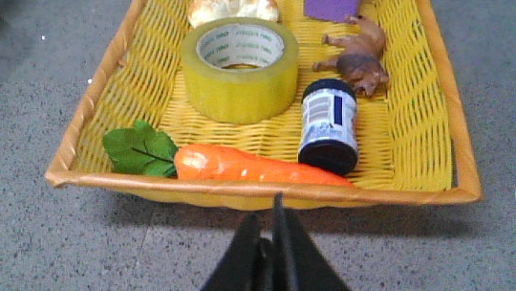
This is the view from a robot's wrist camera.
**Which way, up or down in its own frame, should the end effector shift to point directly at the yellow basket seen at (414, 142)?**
down

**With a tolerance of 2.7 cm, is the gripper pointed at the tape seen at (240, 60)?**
no

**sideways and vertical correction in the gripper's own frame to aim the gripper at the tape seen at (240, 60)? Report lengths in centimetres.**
left by 2.8 cm / down by 4.5 cm

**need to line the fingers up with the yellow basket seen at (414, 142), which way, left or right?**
right

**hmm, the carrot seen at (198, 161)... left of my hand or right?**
left

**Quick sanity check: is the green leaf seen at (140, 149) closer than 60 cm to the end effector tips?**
yes

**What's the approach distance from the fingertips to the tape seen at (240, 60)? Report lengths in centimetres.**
around 38.5 cm

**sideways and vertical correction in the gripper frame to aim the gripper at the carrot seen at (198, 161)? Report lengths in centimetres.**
left by 5.2 cm / down by 8.1 cm

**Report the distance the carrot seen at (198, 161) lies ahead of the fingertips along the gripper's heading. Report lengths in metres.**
around 0.219 m

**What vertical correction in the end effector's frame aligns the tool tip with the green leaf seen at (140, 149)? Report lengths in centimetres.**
down by 7.4 cm

